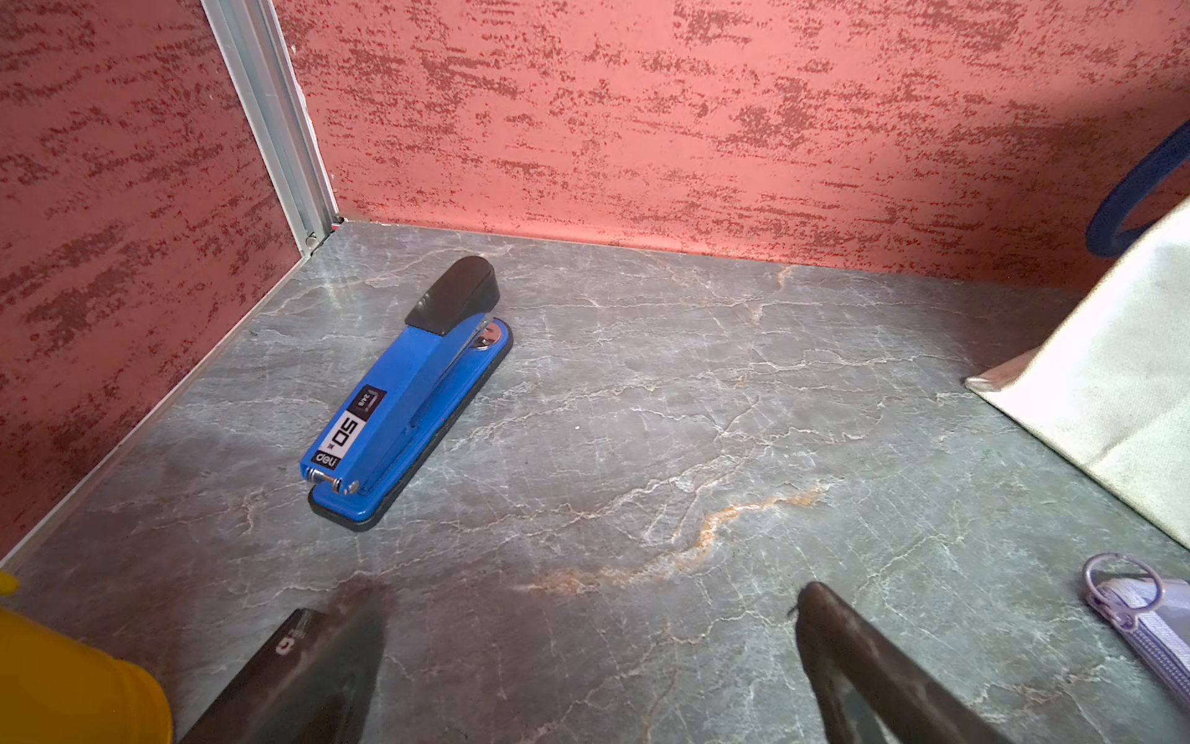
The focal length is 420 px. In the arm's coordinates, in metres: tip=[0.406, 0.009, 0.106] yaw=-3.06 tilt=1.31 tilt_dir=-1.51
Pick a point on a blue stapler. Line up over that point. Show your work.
Blue stapler: at (412, 393)
Going straight down, the gripper lands at: (567, 711)
Error right in the image ≈ -0.085 m
Error up in the image ≈ 0.112 m
Image right, in the arm's axes = (cos(yaw), sin(yaw)) = (cos(-3.06), sin(-3.06)) = (-0.997, -0.082)
Image up, in the arm's axes = (-sin(yaw), cos(yaw)) = (0.082, -0.997)
Move = error right × image right + error up × image up = -0.085 × (-0.997, -0.082) + 0.112 × (0.082, -0.997) = (0.094, -0.105) m
Goal = tip + move = (0.406, 0.009) + (0.094, -0.105) = (0.500, -0.096) m
Distance to move = √(0.094² + (-0.105)²) = 0.141 m
Lined up already (within 0.02 m)? 0.141 ≥ 0.02, so no
